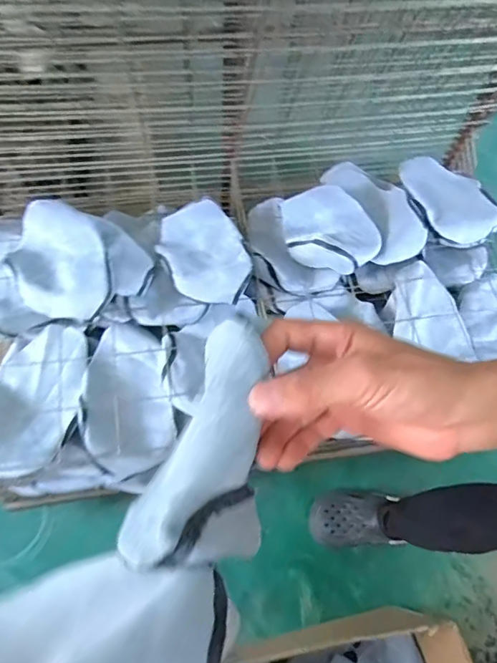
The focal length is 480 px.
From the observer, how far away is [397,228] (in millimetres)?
1078

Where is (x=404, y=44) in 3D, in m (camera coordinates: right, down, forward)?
(0.270, -0.496, 0.826)

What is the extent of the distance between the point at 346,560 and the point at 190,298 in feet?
2.413

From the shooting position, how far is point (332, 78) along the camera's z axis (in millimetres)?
912

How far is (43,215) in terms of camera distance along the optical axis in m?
1.029

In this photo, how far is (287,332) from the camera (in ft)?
1.004

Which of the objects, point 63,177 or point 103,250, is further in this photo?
point 63,177

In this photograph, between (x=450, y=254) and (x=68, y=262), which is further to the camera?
(x=450, y=254)

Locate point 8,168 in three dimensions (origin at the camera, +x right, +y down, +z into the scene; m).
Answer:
(-0.591, -0.402, 1.176)

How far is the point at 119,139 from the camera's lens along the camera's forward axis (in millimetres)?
1163

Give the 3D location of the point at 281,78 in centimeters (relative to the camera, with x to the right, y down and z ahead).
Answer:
(6.1, -46.6, 87.9)

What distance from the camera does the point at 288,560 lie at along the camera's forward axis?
3.734ft

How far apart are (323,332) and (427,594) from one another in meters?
1.103

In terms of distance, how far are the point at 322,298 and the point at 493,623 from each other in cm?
85.5

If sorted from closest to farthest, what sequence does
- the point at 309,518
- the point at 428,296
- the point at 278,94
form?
the point at 278,94 → the point at 428,296 → the point at 309,518

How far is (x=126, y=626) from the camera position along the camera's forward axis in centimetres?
24.4

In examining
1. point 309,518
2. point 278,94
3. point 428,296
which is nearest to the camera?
point 278,94

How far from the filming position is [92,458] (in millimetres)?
836

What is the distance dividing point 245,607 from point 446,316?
776 millimetres

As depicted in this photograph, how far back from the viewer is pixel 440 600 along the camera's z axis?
1.127 m

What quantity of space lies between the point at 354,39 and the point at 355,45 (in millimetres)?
15

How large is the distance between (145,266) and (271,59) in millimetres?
463

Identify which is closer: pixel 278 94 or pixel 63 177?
pixel 278 94
